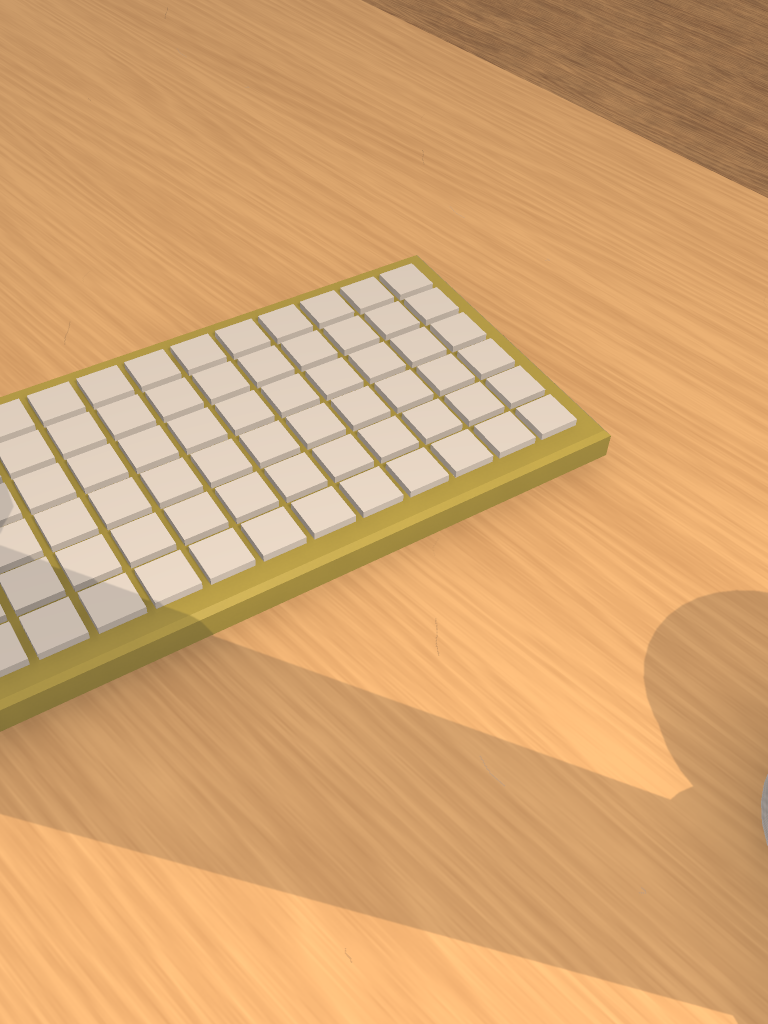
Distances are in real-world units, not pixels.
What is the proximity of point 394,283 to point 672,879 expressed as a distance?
0.261 meters

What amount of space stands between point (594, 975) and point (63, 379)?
0.277 m

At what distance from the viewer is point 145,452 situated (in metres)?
0.400

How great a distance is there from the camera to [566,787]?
1.104 ft

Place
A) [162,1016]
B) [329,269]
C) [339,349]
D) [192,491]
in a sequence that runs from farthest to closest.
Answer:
[329,269] > [339,349] > [192,491] > [162,1016]

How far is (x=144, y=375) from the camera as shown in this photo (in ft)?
1.402

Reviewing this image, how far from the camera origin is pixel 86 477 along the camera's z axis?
1.281 feet

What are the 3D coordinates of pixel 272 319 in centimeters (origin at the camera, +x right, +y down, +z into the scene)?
(-4.4, -7.6, 45.3)

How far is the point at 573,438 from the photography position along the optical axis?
0.417m

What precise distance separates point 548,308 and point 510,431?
3.96 inches

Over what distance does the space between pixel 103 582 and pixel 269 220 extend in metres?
0.233

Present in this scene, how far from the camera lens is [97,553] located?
36.8 cm

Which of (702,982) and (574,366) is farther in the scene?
(574,366)

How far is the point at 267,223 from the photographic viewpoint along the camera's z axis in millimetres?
527

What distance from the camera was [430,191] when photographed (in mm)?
551

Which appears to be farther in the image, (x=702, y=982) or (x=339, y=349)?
(x=339, y=349)

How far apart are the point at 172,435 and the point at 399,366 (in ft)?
0.296

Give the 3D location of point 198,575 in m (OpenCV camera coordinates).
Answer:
(-0.060, 0.020, 0.367)

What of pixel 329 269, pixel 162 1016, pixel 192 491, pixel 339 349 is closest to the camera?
pixel 162 1016

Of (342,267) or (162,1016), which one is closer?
(162,1016)

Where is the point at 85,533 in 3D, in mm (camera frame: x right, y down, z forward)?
(-98, 7, 374)

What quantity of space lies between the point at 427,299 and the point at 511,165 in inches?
5.63

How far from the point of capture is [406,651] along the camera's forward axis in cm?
36.7
